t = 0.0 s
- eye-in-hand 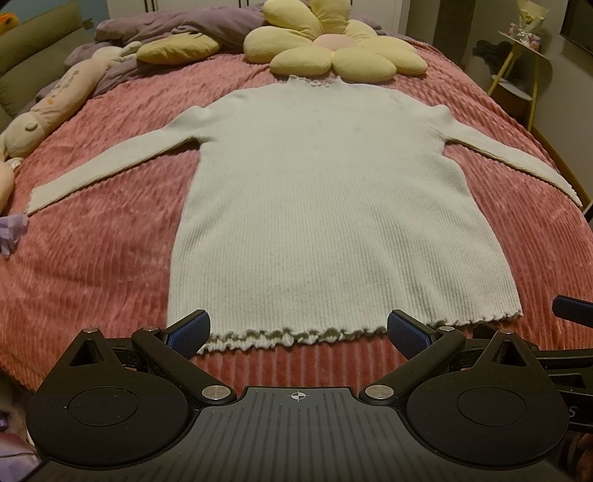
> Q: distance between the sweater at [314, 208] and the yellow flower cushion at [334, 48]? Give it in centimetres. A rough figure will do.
63
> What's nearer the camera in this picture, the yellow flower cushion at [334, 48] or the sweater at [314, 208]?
sweater
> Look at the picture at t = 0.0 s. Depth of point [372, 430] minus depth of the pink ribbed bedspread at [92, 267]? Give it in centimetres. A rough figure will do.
-24
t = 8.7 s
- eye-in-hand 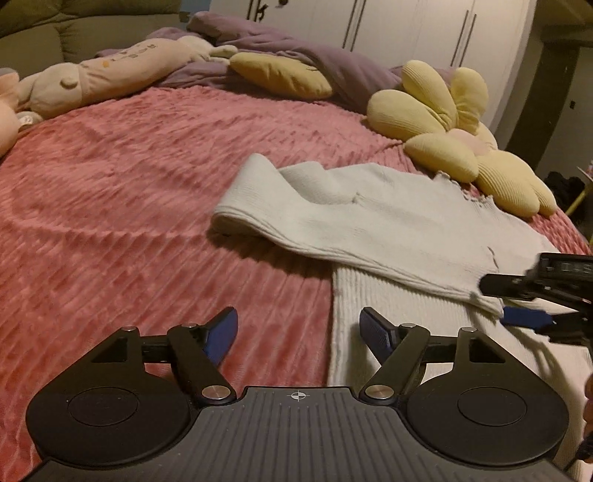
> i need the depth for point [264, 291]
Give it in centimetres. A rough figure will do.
19
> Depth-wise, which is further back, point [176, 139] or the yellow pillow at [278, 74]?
yellow pillow at [278, 74]
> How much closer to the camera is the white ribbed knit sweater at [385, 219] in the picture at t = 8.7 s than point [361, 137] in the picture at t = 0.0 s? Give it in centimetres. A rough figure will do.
15
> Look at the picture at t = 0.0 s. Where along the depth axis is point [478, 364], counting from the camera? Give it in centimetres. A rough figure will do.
6
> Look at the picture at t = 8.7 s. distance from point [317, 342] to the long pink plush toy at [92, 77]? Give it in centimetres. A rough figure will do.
68
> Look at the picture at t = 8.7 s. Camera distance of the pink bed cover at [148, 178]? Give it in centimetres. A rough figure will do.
27
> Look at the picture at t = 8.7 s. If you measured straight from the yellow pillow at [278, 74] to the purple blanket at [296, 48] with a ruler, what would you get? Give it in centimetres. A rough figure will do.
24
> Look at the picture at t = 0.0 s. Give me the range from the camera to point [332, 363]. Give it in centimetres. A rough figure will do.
23
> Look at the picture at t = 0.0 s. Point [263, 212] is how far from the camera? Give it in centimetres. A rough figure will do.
32
